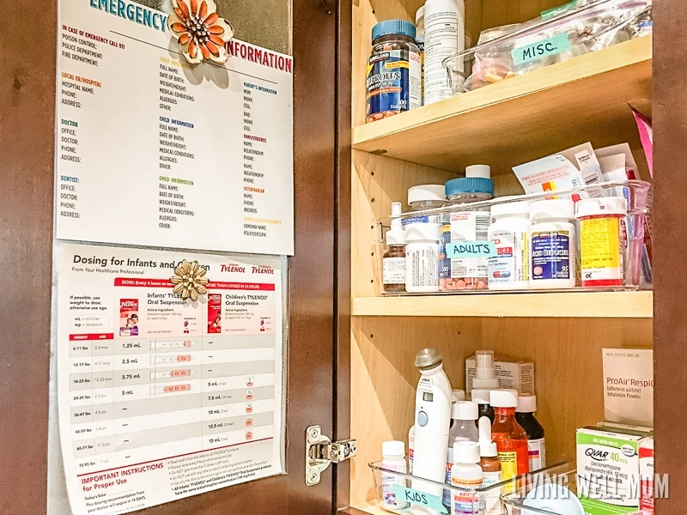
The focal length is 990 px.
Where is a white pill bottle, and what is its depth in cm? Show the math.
Position in the image: (552, 245)
Opposite edges: (552, 198), (552, 288)
Size in the image = 288 − 198 = 90 px
Real size ≈ 8.7 cm
Depth = focal length × real size / size in the image = 990 × 8.7 / 90 = 95.7 cm
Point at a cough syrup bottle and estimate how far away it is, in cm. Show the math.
Position in the image: (508, 435)
Opposite edges: (501, 389), (512, 490)
Size in the image = √((512 − 501)² + (490 − 389)²) = 102 px
Real size ≈ 11.0 cm
Depth = focal length × real size / size in the image = 990 × 11.0 / 102 = 106.8 cm
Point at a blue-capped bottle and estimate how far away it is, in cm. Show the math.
Position in the image: (465, 232)
Opposite edges: (459, 289), (474, 165)
Size in the image = √((474 − 459)² + (289 − 165)²) = 125 px
Real size ≈ 13.2 cm
Depth = focal length × real size / size in the image = 990 × 13.2 / 125 = 104.5 cm
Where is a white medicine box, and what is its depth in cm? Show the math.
Position in the image: (629, 386)
Opposite edges: (626, 348), (631, 423)
Size in the image = √((631 − 626)² + (423 − 348)²) = 75 px
Real size ≈ 8.0 cm
Depth = focal length × real size / size in the image = 990 × 8.0 / 75 = 105.6 cm
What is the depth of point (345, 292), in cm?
111.0
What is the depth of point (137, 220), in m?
0.949
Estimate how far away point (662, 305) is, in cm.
83.0
